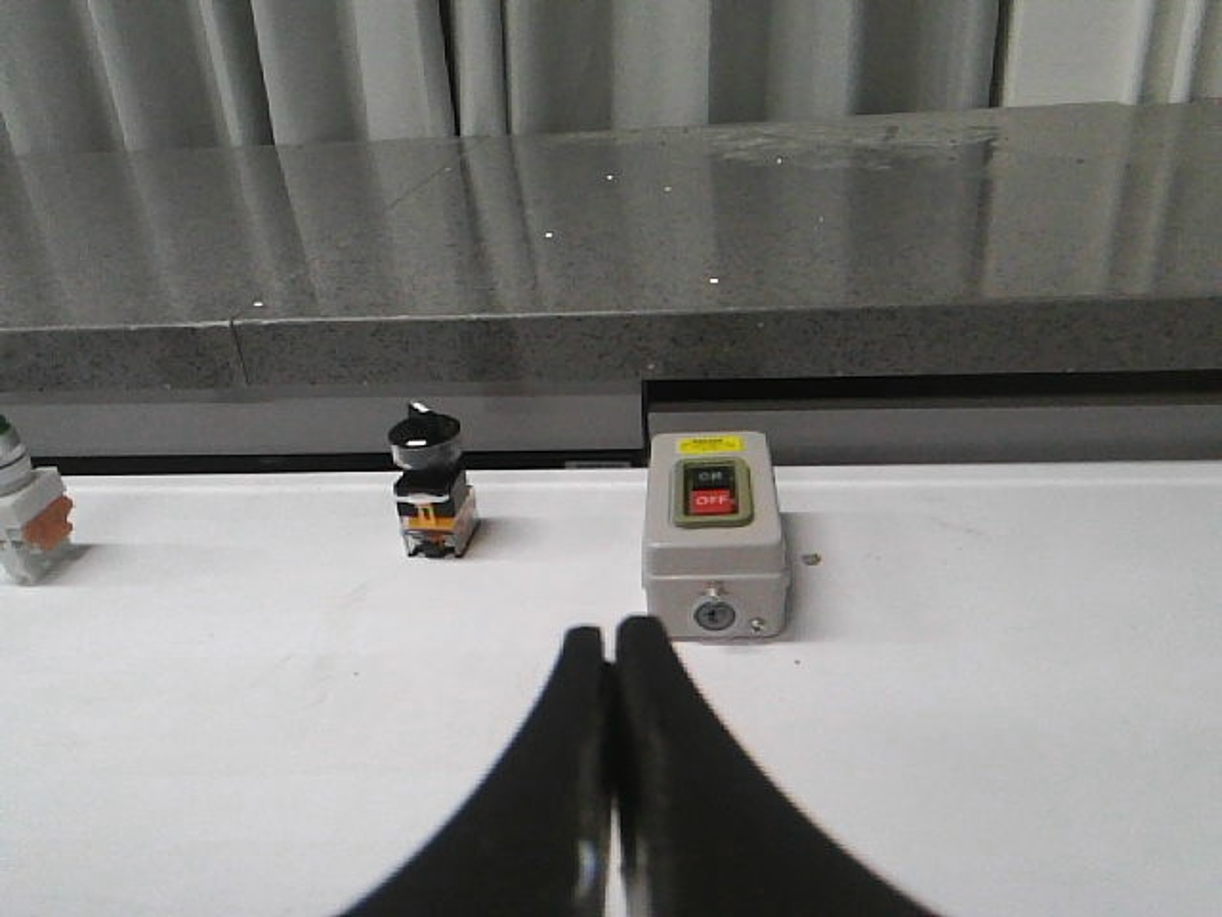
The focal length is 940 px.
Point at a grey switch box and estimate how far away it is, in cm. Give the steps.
Location: (715, 564)
Edges: (644, 535), (781, 535)
Size in the image = 781 - 644 = 137 px
True size ≈ 5.5 cm
Distance = focal length · true size / size in the image = 940 · 5.5 / 137 = 37.7 cm
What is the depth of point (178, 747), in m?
0.362
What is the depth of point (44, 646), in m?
0.423
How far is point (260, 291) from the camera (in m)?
0.569
